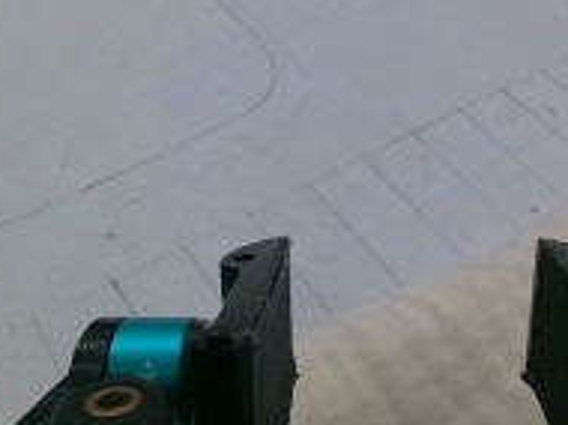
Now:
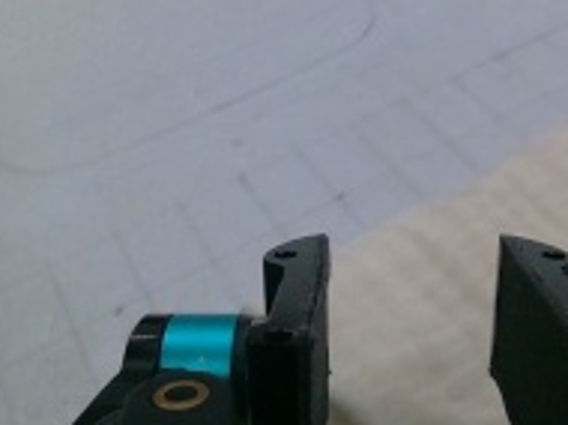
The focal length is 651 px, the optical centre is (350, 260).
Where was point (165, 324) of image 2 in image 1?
on the gripper
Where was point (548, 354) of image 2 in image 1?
on the gripper
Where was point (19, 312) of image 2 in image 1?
out of view
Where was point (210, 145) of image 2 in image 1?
[76, 238]
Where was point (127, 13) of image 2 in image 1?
out of view
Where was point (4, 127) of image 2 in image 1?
out of view
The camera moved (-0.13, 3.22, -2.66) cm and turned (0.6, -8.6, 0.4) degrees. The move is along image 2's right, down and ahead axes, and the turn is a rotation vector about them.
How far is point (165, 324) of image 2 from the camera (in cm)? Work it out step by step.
Match in image 1: it moves with the camera, so can't triangulate
Estimated depth ≈ 8.2 cm
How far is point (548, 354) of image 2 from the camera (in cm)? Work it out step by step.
Match in image 1: it moves with the camera, so can't triangulate
Estimated depth ≈ 8.2 cm
